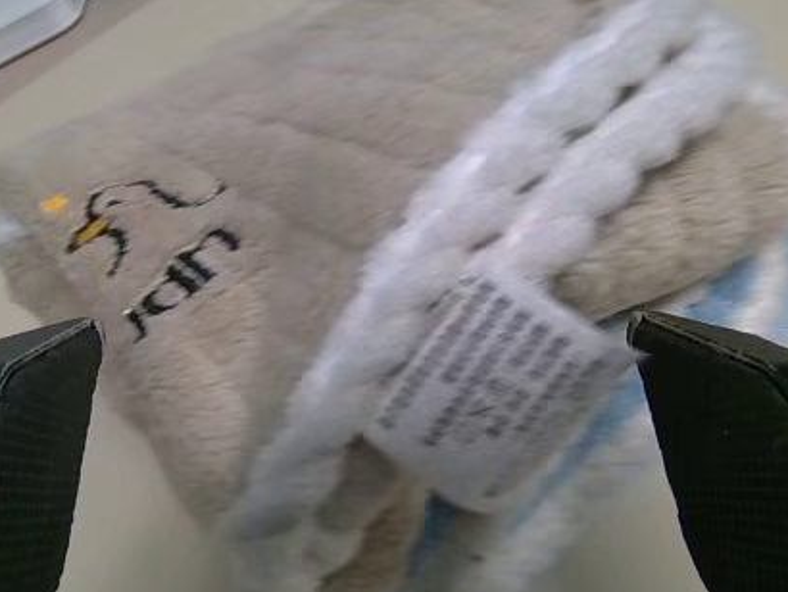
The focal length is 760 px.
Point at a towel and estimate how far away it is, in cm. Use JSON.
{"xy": [266, 223], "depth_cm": 13.8}
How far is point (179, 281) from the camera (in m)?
0.138
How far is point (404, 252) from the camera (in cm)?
9.6
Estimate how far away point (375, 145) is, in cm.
12.7
